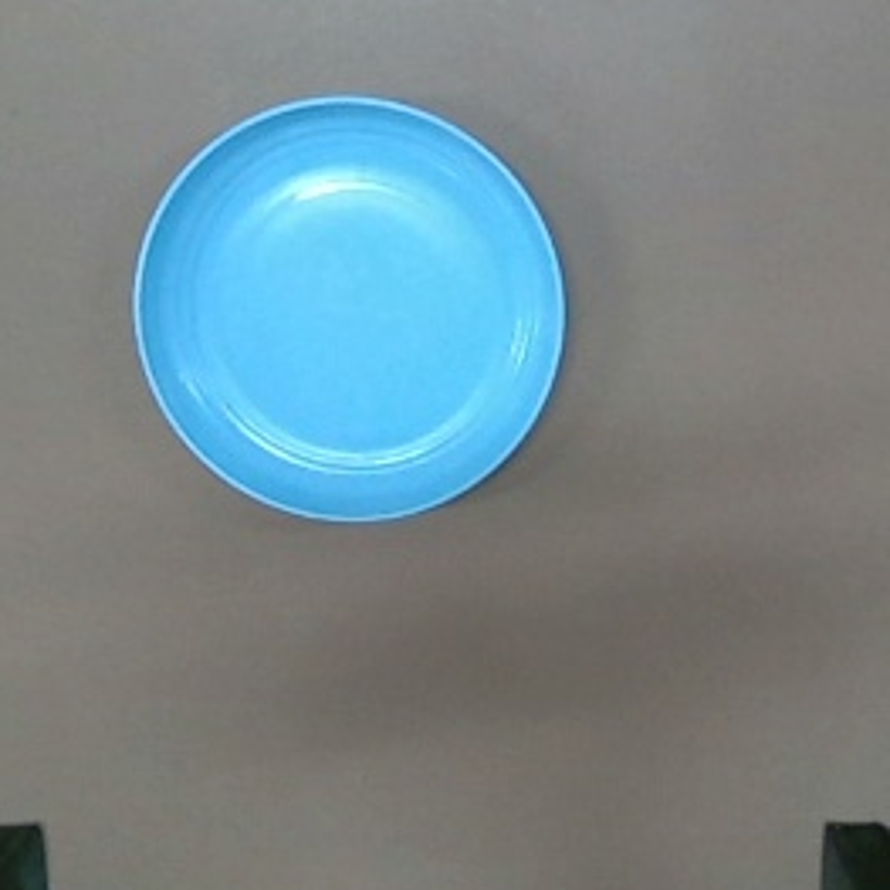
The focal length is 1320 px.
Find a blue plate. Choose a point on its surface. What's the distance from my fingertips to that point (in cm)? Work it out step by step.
Where the fingertips would meet: at (439, 852), depth ≈ 16.4 cm
Blue plate: at (350, 282), depth ≈ 62.0 cm
Ahead = object depth - fingertip depth = 62.0 - 16.4 = 45.6 cm
Right of the fingertips ≈ -7.0 cm
Down from the fingertips ≈ -9.7 cm
Distance = √(ahead² + right² + down²) = √(45.6² + (-7.0)² + (-9.7)²) = 47.1 cm
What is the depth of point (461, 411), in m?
0.63
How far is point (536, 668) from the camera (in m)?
0.66
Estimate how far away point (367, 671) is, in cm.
65.9
